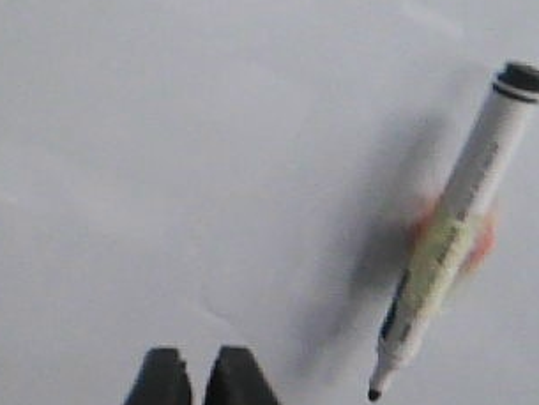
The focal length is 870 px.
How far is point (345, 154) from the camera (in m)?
0.283
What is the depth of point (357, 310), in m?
0.316
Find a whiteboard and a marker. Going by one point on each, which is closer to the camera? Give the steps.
Whiteboard: at (43, 78), depth: about 26.0 cm
Marker: at (442, 250), depth: about 28.7 cm
Comparison: 26.0 < 28.7
Closer to the camera: whiteboard
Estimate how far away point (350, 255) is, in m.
0.304
